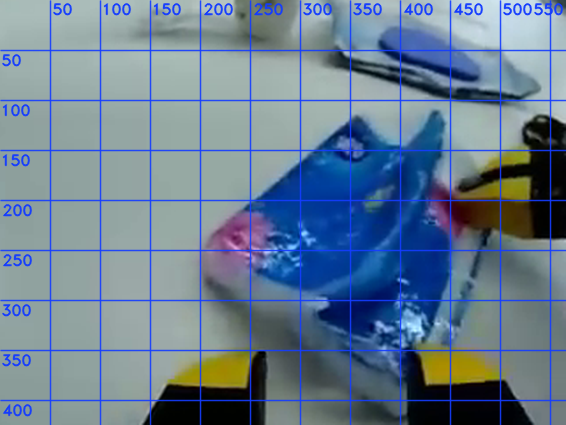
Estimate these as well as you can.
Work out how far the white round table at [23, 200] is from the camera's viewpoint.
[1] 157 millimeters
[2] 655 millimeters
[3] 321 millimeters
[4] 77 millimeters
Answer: 1
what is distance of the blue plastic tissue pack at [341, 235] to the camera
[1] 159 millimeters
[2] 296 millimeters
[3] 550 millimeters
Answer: 1
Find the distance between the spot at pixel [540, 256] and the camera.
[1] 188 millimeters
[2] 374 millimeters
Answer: 1
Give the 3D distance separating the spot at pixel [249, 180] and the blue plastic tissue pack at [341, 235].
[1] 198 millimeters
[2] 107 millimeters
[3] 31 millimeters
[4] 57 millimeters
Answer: 4
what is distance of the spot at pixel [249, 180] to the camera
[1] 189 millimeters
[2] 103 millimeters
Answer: 1
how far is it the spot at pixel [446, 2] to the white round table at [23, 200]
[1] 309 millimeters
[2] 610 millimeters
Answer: 2
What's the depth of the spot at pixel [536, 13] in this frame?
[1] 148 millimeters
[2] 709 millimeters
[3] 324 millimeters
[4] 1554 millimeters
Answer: 2
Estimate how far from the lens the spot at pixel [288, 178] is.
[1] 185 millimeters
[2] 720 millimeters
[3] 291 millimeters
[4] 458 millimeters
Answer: 1
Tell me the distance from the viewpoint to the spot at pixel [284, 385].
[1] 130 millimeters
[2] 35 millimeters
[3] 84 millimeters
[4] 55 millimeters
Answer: 1
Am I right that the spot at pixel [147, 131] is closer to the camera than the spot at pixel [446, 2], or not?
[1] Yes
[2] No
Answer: 1
